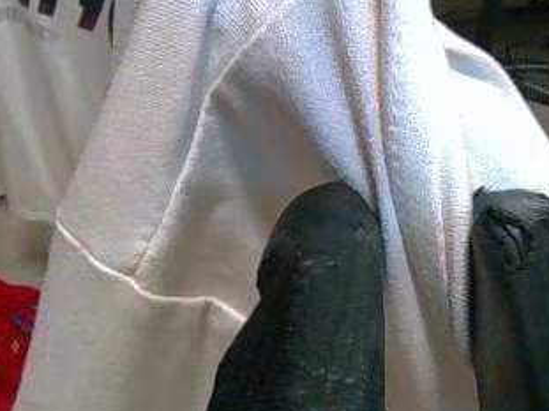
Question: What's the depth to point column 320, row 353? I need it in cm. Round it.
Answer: 7cm.

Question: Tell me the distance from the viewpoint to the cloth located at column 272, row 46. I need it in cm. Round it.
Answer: 10cm.

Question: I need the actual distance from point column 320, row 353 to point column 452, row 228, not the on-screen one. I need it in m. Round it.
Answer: 0.03m.

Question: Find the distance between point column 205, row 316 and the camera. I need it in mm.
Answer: 125mm.

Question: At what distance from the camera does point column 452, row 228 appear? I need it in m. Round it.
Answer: 0.08m.

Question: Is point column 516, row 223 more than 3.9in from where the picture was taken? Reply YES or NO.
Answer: NO.

